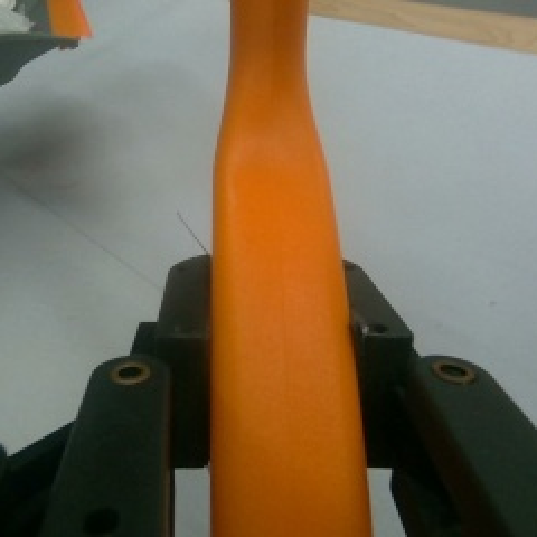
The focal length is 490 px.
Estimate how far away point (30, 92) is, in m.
0.425
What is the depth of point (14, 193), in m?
0.328
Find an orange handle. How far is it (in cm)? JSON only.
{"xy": [287, 450], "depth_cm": 6.9}
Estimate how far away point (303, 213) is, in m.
0.088
